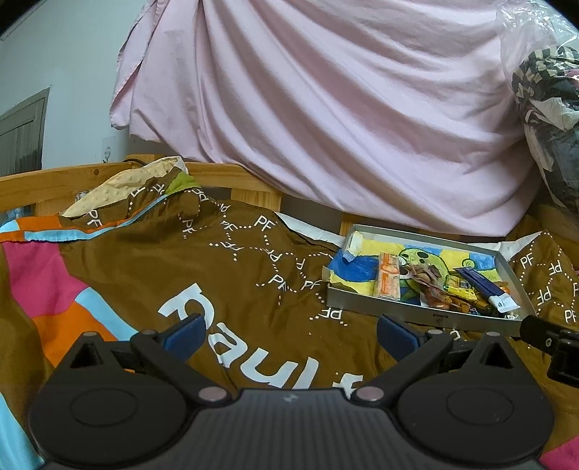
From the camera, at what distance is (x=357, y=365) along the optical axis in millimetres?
270

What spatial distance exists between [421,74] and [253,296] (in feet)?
2.046

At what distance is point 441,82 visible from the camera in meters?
0.484

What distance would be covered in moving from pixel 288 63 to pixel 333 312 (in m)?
0.528

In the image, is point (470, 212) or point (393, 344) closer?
point (393, 344)

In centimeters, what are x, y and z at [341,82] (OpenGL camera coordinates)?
(10.8, 36.7, -49.4)

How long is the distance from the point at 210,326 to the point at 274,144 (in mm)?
406

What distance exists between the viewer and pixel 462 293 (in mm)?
342

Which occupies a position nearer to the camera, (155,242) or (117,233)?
(117,233)

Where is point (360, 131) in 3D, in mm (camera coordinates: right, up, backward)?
(150, 262, -531)

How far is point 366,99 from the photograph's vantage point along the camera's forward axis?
49.7 centimetres

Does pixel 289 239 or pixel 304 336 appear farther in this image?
pixel 289 239

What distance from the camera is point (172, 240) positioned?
38.2cm

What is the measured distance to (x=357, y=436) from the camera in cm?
4.2

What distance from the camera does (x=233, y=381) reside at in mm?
210

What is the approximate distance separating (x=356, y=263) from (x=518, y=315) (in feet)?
1.005

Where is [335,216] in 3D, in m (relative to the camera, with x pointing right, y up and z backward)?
(0.097, 0.078, -0.596)

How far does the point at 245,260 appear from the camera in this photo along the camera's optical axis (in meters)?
0.397

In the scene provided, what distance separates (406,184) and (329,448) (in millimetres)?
566

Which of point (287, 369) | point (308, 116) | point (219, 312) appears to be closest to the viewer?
point (287, 369)

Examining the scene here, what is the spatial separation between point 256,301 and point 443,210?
0.449 meters

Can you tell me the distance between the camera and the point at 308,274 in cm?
46.0

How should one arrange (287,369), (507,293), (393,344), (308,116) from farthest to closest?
1. (308,116)
2. (507,293)
3. (287,369)
4. (393,344)
